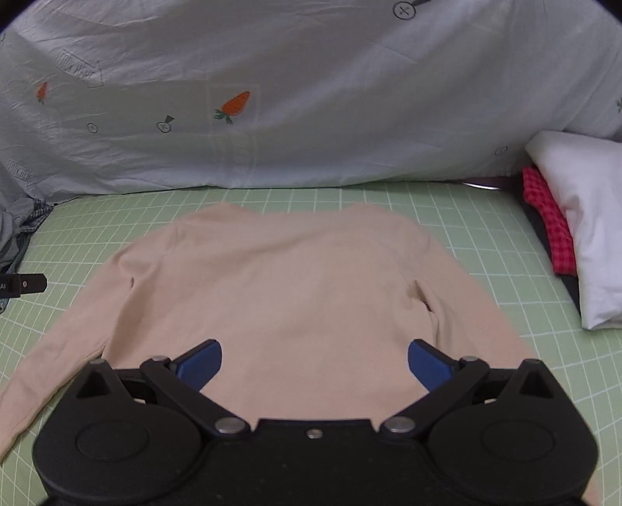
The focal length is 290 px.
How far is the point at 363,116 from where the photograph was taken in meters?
0.36

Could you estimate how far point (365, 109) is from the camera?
0.35 m

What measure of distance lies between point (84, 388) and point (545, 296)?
44.3cm

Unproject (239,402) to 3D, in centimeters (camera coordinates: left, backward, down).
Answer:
(6.9, -22.9, 11.6)

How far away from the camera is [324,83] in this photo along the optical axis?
326mm

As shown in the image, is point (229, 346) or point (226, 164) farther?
point (226, 164)

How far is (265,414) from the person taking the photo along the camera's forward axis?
22.2 centimetres

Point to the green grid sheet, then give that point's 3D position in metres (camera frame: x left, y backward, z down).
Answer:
(485,217), at (-0.272, -0.409, -0.084)

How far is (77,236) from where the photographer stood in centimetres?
41.4

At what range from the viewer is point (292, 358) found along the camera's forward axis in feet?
0.85

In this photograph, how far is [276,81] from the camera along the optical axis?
32.8cm

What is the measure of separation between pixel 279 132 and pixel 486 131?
1.039ft

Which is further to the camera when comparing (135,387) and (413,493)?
(135,387)

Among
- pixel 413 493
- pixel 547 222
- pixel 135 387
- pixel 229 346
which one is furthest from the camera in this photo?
pixel 547 222

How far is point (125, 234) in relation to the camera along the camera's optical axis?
40.5cm

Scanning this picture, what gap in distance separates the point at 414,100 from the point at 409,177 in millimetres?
142

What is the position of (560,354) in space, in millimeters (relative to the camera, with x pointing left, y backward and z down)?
(-285, -241, 100)

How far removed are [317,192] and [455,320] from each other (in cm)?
28.6
